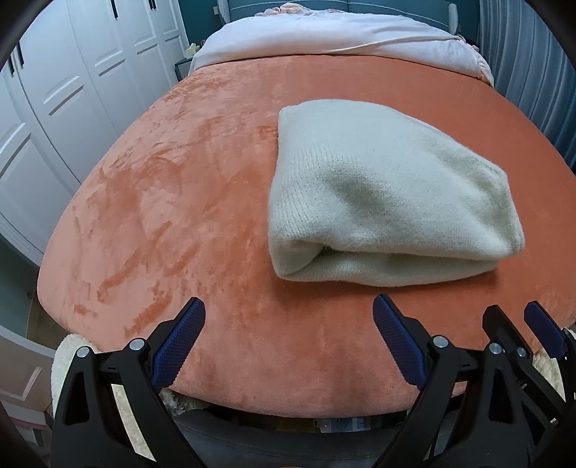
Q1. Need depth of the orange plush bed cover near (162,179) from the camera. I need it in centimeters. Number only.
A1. 28.2

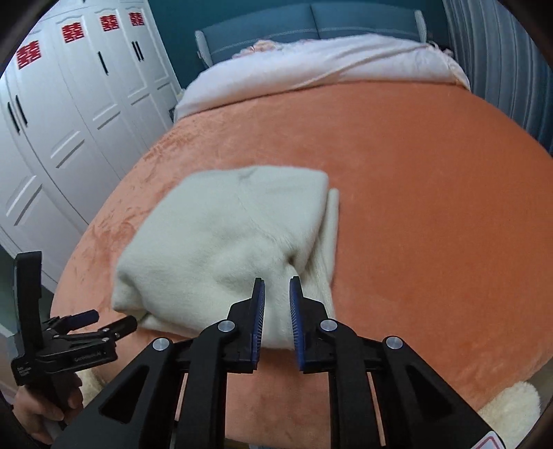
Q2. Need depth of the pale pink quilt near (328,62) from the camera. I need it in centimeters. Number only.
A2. 73.1

